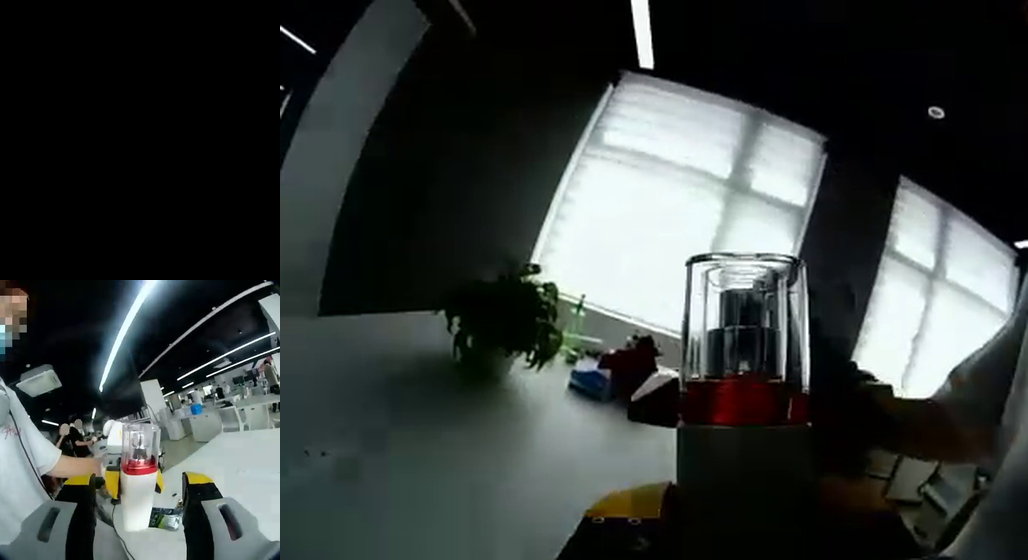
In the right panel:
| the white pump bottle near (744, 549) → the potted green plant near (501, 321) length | 3 ft |
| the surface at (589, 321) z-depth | 8 ft |
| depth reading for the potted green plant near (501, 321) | 3 ft |
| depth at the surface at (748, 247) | 8 ft |
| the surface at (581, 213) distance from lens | 8 ft |
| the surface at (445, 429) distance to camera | 2 ft |
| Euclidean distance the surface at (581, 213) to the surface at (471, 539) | 8 ft |
